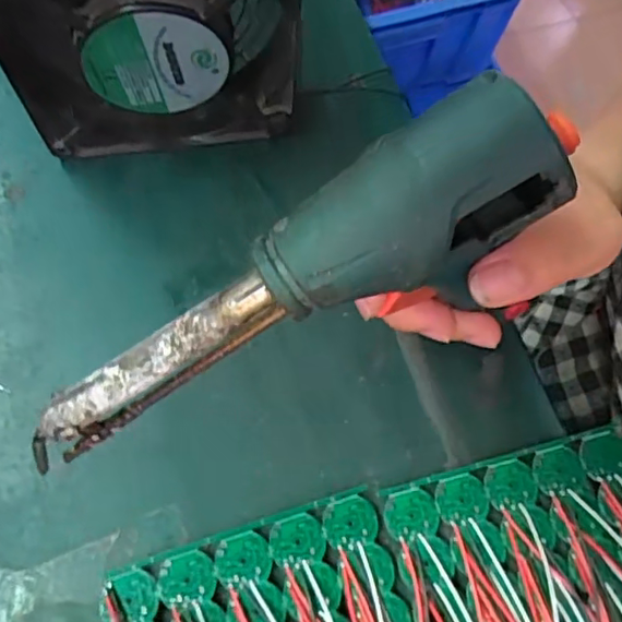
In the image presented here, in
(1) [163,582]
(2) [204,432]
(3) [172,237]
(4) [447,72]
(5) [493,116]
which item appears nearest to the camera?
(5) [493,116]

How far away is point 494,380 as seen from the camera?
0.288m

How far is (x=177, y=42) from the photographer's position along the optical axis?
0.244m

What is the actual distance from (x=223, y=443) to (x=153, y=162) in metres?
0.144

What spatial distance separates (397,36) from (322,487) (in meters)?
0.673

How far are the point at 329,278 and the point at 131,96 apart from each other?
15.5 cm

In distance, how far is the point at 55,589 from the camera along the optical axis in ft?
0.803

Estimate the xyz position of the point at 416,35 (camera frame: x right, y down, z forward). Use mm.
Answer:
(134, -351, 787)

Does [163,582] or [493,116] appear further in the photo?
[163,582]

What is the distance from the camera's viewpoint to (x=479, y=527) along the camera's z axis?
255 millimetres

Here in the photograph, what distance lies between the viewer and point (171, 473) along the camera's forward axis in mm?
262

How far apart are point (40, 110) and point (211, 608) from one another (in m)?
0.218

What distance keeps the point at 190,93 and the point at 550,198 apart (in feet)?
0.559

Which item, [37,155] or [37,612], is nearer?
[37,612]

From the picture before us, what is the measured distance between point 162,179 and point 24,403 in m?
0.122

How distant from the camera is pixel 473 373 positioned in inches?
11.32

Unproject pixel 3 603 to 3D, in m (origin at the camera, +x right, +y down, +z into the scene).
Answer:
(-0.115, 0.109, 0.242)

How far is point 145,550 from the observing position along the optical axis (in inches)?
9.88

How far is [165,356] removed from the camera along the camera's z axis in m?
0.184

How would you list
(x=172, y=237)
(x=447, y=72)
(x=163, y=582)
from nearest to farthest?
1. (x=163, y=582)
2. (x=172, y=237)
3. (x=447, y=72)

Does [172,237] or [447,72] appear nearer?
[172,237]

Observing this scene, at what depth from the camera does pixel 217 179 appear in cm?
31.2

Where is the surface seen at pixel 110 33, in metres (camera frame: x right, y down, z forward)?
(-0.077, -0.106, 0.236)
